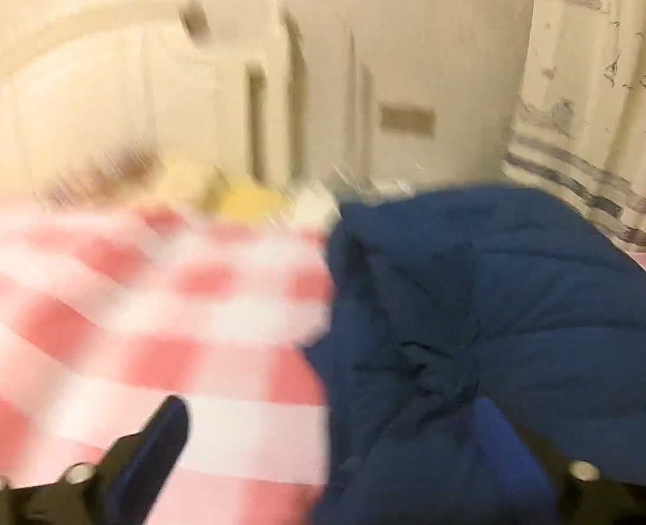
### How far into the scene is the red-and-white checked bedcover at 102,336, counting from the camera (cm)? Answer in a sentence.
The z-distance from the camera to the red-and-white checked bedcover at 102,336 is 26.2 cm.

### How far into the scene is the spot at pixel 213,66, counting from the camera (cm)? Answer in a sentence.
The z-distance from the camera to the spot at pixel 213,66 is 90.2 cm.

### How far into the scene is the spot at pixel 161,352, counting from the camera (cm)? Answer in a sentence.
The z-distance from the camera to the spot at pixel 161,352 is 25.2 cm.

